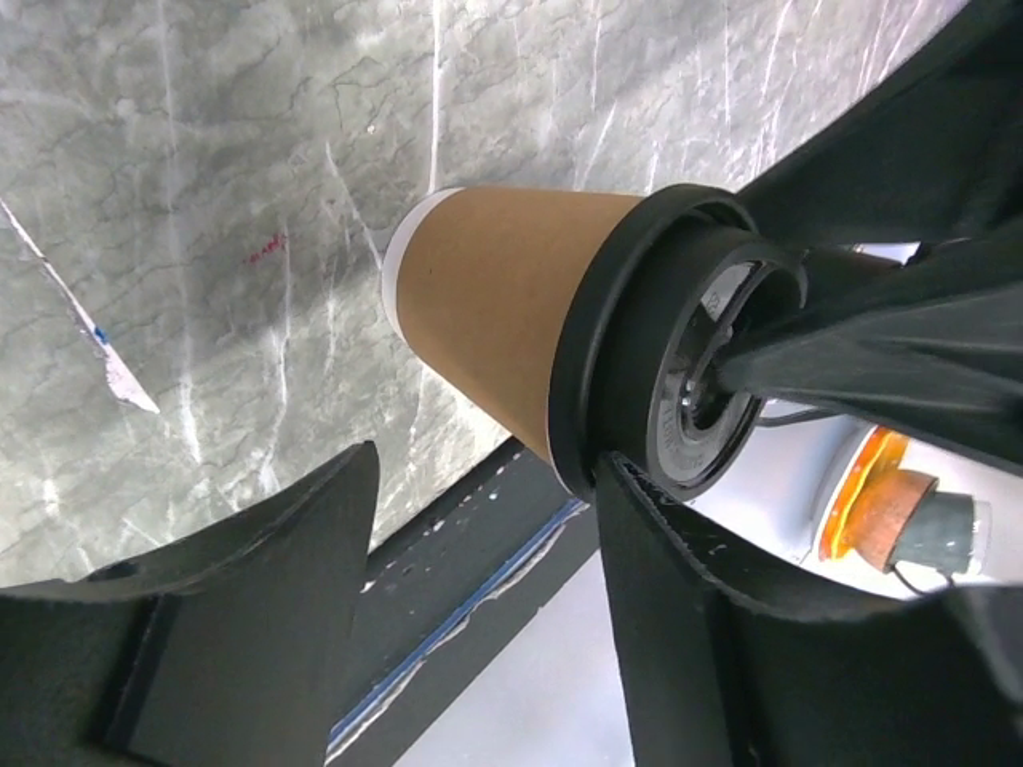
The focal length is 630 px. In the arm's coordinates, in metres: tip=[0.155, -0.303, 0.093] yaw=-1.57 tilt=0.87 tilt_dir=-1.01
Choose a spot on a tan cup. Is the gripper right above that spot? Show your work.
Tan cup: pixel (485, 264)
Spot straight below the gripper: (312, 361)
Error right in the picture ≈ 0.026 m
Error up in the picture ≈ 0.038 m
Picture right, in the arm's axes = (cos(yaw), sin(yaw)) = (cos(-1.57), sin(-1.57)) = (0.001, -1.000)
Picture up, in the arm's axes = (-sin(yaw), cos(yaw)) = (1.000, 0.001)
Move = error right × picture right + error up × picture up = 0.026 × (0.001, -1.000) + 0.038 × (1.000, 0.001) = (0.038, -0.026) m
Target = tip + move = (0.155, -0.303) + (0.038, -0.026) = (0.193, -0.329) m
Distance to move = √(0.038² + (-0.026)²) = 0.046 m
Lined up (within 0.02 m)? 0.046 ≥ 0.02, so no
